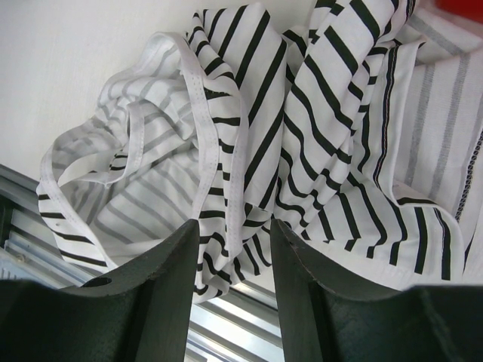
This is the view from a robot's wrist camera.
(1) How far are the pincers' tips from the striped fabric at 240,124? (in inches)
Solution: approximately 2.6 in
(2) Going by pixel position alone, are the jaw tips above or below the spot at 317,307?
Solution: above
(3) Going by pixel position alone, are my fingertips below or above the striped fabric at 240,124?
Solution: below
